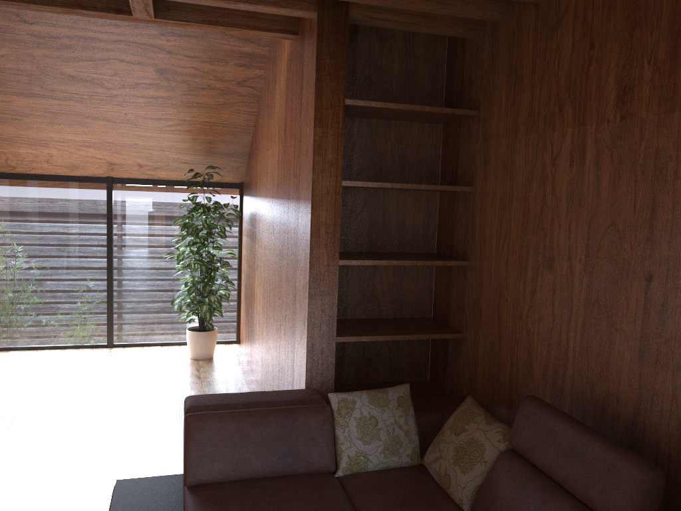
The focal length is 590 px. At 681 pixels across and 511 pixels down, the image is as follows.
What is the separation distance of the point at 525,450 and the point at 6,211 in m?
4.80

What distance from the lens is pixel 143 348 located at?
543cm

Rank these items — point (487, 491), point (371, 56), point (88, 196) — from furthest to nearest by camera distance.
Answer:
point (88, 196) → point (371, 56) → point (487, 491)

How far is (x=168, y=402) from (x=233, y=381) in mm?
621

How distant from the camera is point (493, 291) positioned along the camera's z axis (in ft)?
9.19

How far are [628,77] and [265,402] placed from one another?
6.21 ft

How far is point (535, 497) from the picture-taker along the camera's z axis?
1931mm

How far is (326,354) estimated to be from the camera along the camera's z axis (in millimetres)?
2862

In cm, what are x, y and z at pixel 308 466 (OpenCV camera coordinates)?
(-17, 86, 244)

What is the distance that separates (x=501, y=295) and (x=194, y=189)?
3.61 meters

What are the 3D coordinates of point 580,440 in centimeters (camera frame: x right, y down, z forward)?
(73, 57, 186)

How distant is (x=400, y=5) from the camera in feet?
8.35

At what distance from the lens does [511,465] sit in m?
2.11

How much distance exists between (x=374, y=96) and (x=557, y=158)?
4.01ft

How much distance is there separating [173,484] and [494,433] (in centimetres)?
140

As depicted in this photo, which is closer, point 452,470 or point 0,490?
point 452,470

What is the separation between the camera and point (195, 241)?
203 inches

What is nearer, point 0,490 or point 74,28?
point 0,490

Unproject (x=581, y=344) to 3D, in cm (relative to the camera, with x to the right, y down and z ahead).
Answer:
(86, 32, 219)

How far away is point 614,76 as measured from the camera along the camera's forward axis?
6.67ft

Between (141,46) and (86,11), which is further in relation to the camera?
(141,46)

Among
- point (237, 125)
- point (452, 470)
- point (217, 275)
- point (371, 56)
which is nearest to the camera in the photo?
point (452, 470)

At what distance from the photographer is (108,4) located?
2.82 metres
